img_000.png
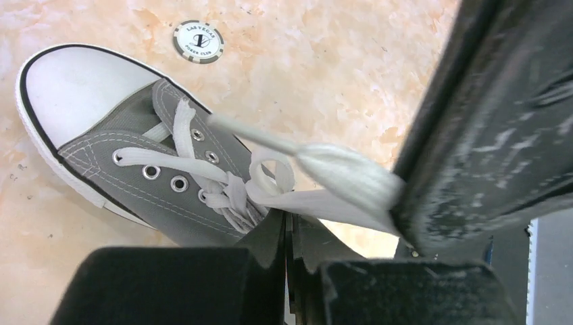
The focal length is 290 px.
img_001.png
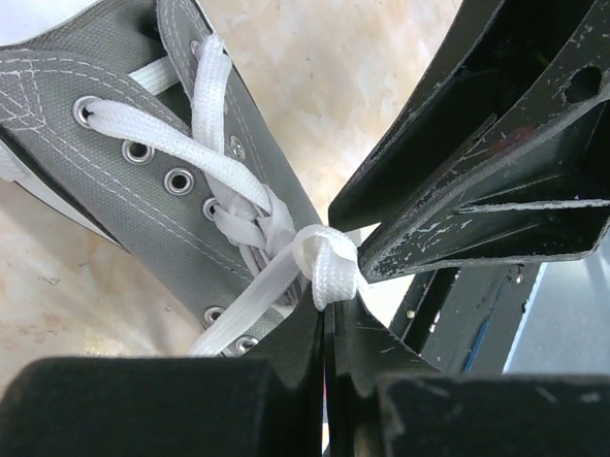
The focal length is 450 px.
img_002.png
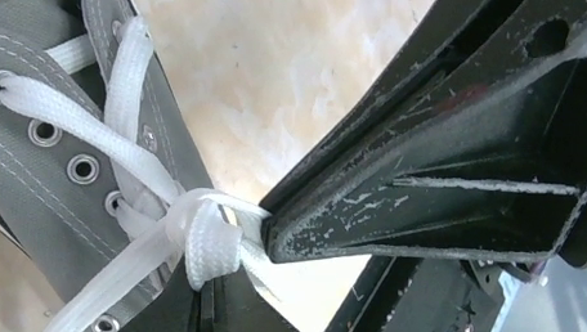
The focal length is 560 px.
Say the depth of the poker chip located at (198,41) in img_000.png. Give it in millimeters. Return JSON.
{"value_mm": 238}
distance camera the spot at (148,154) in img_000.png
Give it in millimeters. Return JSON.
{"value_mm": 146}
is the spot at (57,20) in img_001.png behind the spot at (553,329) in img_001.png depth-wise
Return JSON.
{"value": false}
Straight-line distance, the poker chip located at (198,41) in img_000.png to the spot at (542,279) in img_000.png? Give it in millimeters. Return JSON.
{"value_mm": 417}
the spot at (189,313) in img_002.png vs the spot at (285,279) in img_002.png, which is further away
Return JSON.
{"value": "spot at (285,279) in img_002.png"}
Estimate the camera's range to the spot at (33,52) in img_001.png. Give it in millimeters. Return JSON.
{"value_mm": 120}
